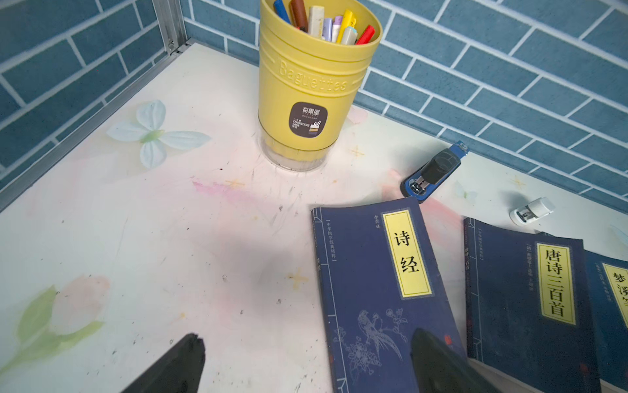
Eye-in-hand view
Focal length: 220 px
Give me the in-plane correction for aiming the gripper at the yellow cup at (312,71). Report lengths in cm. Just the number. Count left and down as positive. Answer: (-0.5, -10.2)
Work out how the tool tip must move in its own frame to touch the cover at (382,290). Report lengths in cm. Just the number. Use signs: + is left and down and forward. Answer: (-8.1, 9.1, 11.3)
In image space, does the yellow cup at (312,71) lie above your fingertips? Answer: Yes.
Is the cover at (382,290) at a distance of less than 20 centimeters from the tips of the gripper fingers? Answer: Yes.
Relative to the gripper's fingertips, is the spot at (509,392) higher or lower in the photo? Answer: Lower.
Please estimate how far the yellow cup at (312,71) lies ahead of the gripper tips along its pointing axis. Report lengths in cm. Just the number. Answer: 15.8
